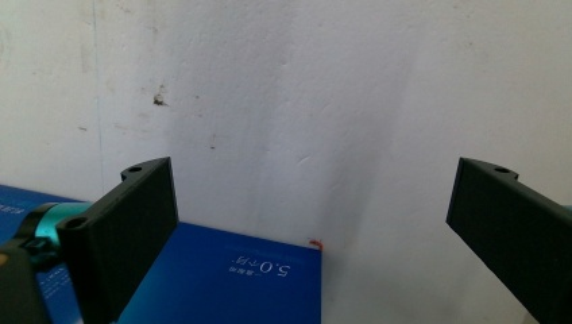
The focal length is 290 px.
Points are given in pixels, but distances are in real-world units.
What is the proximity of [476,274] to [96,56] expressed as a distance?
26.8 centimetres

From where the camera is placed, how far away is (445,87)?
0.156 m

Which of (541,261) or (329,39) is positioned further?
(329,39)

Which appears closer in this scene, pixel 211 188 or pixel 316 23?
pixel 316 23

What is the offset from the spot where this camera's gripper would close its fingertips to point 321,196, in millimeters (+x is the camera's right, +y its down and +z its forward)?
(12, 15, 67)

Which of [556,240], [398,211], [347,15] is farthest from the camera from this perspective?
[398,211]

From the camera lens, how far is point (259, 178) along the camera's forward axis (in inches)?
7.12

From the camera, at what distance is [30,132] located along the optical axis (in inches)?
7.49

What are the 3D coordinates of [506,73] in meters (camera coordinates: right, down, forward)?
(0.116, -0.046, 0.151)

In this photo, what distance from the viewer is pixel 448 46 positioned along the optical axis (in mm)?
150

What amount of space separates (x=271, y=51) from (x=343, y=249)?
0.418 feet

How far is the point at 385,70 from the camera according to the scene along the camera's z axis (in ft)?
0.515

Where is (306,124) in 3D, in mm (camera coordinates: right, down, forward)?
(13, -21, 169)

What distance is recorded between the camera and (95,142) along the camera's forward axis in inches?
7.35

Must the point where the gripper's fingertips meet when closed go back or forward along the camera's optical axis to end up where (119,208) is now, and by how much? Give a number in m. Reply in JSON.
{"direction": "back", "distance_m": 0.043}

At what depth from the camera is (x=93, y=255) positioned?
61mm

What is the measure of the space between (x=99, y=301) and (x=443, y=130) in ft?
0.554

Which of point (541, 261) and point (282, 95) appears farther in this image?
point (282, 95)

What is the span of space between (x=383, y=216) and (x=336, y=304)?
7.1 centimetres

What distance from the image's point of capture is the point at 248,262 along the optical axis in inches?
6.48

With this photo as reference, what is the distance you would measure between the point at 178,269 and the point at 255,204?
58mm

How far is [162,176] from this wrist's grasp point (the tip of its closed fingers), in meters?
0.053

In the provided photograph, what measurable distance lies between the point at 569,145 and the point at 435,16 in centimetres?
10.1

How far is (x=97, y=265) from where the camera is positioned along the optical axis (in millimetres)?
62

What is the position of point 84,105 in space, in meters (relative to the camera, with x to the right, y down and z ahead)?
(-0.125, -0.034, 0.181)

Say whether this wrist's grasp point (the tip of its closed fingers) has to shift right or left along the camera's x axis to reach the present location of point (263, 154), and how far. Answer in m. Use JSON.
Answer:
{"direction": "left", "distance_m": 0.023}

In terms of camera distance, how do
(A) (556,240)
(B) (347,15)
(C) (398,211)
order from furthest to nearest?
(C) (398,211) > (B) (347,15) > (A) (556,240)
